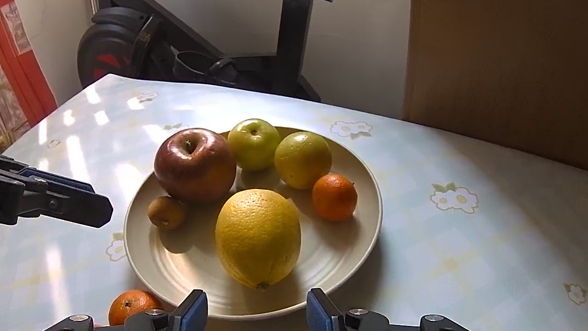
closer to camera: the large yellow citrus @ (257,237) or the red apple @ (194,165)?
the large yellow citrus
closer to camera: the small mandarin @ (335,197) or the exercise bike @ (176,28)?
the small mandarin
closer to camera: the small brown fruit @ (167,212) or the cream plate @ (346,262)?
the cream plate
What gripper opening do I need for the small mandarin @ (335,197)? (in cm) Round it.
3 cm
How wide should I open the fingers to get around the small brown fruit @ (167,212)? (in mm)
31 mm
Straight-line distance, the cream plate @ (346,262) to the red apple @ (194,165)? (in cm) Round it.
13 cm
